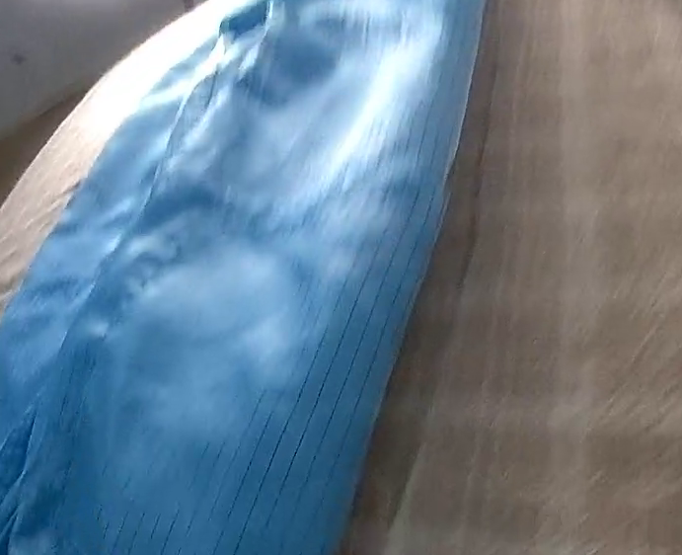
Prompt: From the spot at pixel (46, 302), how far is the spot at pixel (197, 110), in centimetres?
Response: 14.6 cm

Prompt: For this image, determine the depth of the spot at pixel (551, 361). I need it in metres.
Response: 0.163 m

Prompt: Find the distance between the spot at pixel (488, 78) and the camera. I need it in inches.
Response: 10.5 in

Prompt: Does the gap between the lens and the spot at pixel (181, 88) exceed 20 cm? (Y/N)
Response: Y

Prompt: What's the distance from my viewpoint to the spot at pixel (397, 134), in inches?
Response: 9.3 in

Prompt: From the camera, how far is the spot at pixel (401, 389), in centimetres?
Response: 18.7 cm

